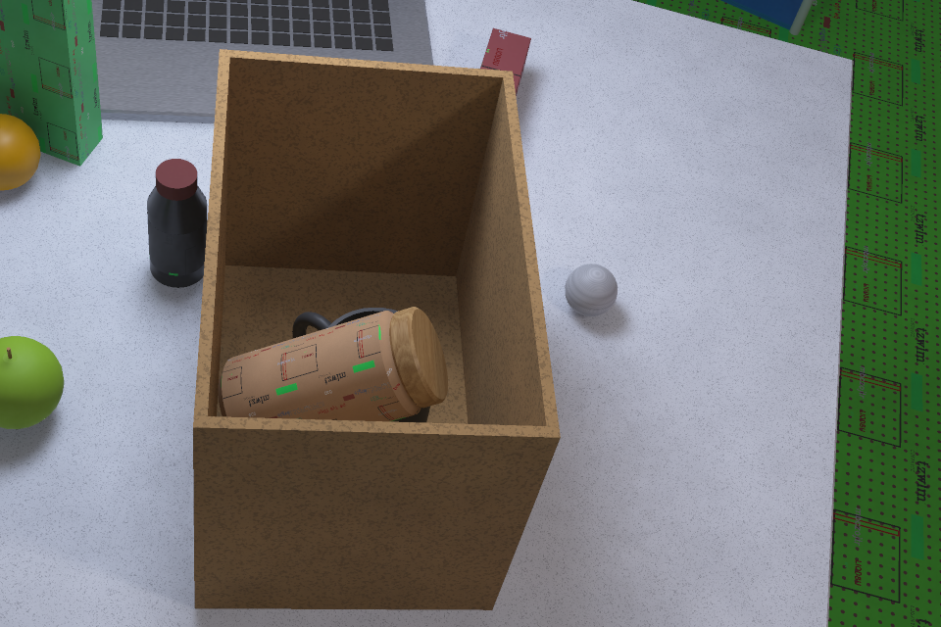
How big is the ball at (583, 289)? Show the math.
True size ≈ 4.1 cm
Edges: (565, 289), (617, 289)
Apparent size = 617 - 565 = 52 px
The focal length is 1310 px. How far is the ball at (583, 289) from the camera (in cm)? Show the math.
Depth = focal length · true size / apparent size = 1310 · 4.1 / 52 = 103.3 cm
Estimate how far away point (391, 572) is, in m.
0.845
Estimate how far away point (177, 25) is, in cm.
119.2
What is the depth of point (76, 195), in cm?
106.7
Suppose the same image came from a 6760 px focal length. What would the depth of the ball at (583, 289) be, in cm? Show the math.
Depth = focal length · true size / apparent size = 6760 · 4.1 / 52 = 533.0 cm
